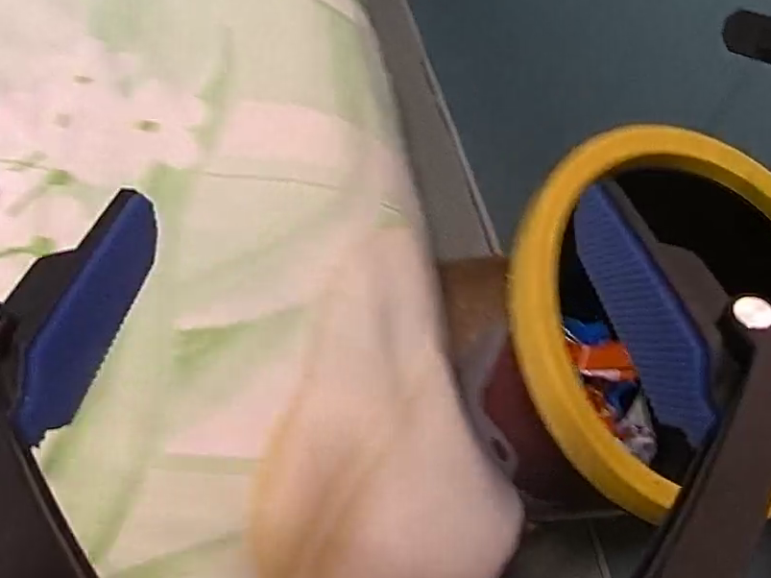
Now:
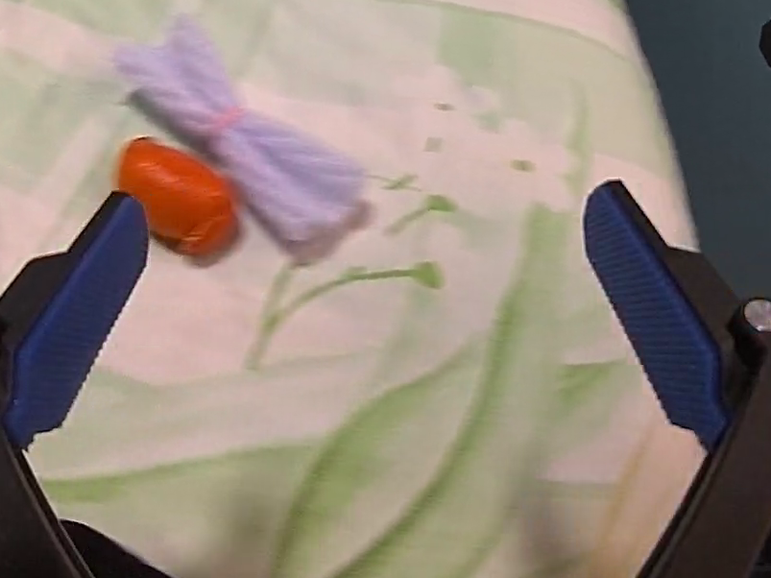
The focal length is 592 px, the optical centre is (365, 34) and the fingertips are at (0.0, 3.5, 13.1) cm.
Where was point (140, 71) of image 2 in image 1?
out of view
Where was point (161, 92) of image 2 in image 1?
out of view
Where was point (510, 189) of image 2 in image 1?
[131, 152]
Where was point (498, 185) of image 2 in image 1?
[120, 150]
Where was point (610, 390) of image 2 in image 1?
[238, 356]
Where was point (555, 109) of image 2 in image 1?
[197, 62]
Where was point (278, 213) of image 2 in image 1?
out of view
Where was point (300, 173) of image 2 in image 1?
out of view
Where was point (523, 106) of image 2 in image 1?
[164, 64]
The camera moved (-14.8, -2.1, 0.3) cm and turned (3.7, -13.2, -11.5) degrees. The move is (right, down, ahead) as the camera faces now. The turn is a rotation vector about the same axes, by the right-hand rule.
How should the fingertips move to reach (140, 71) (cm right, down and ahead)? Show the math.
Match in image 1: out of view, so can't triangulate
Estimated depth: about 30.5 cm
Right of the camera: about -12.2 cm
Down from the camera: about 2.0 cm
Offset = (right, down, depth) - fingertips = (-12.2, 2.0, 30.5) - (0.0, 3.5, 13.1) = (-12.2, -1.5, 17.4) cm
Would the fingertips close on that exact spot? no
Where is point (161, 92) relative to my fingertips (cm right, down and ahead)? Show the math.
Match in image 1: out of view, so can't triangulate
Estimated depth: about 29.8 cm
Right of the camera: about -10.7 cm
Down from the camera: about 3.0 cm
Offset = (right, down, depth) - fingertips = (-10.7, 3.0, 29.8) - (0.0, 3.5, 13.1) = (-10.7, -0.5, 16.7) cm
Would the fingertips close on that exact spot? no
